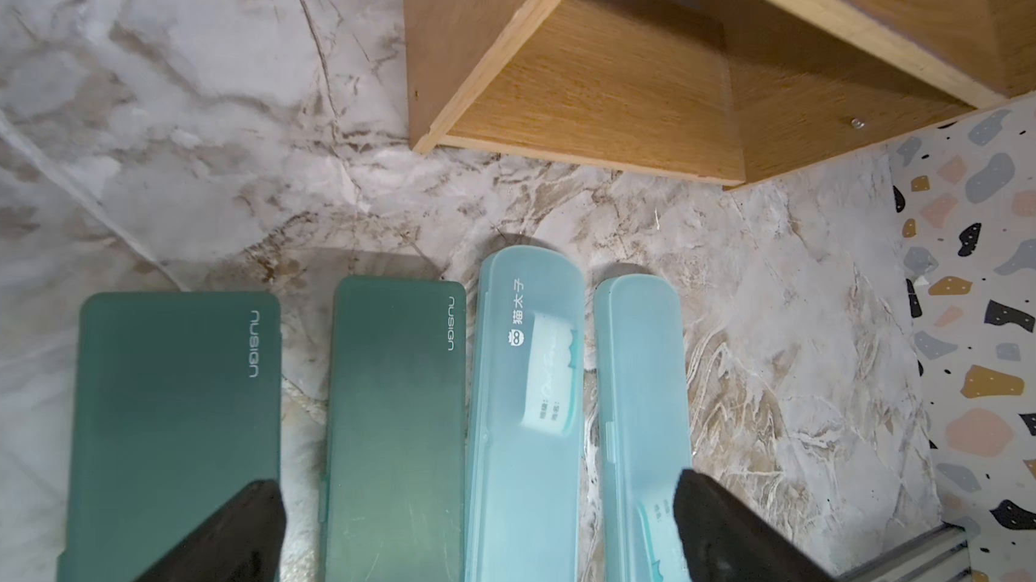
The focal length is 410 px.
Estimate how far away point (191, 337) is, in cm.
16.7
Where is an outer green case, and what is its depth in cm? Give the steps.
Location: (391, 482)
Opposite edges: (327, 445), (463, 448)
Size in the image = sqrt((463 - 327)**2 + (448 - 445)**2) = 136 px
Actual size ~ 6.8 cm
Distance = focal length * actual size / size in the image = 410 * 6.8 / 136 = 20.5 cm
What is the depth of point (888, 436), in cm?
47.8
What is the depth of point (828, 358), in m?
0.438
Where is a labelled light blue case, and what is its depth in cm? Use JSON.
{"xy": [646, 444], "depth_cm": 28.3}
